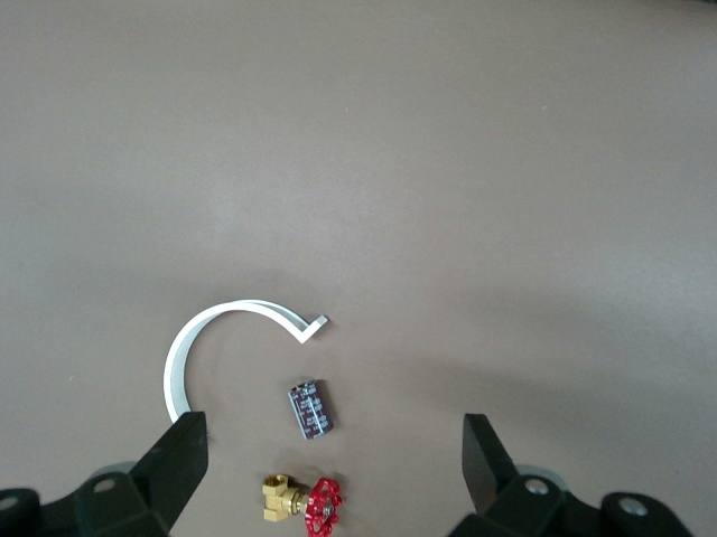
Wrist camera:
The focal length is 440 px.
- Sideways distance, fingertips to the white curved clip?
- 17.0cm to the left
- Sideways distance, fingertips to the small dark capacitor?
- 3.5cm to the left
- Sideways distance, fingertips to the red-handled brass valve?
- 3.7cm to the left
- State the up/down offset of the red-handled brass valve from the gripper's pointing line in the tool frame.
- 16.0cm down
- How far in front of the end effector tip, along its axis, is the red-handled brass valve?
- 20.3cm
